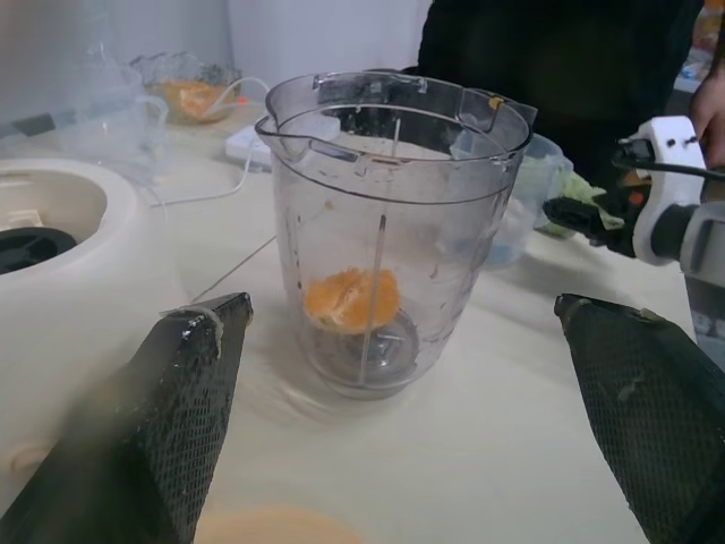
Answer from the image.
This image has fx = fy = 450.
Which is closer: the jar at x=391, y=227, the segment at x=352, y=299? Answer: the jar
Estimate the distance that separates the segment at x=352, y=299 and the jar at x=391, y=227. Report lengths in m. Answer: 0.050 m
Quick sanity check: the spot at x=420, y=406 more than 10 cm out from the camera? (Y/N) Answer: Y
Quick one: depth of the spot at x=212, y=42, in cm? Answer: 90.4 cm
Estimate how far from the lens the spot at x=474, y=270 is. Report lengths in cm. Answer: 23.7 cm
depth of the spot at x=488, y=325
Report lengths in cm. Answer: 35.6 cm
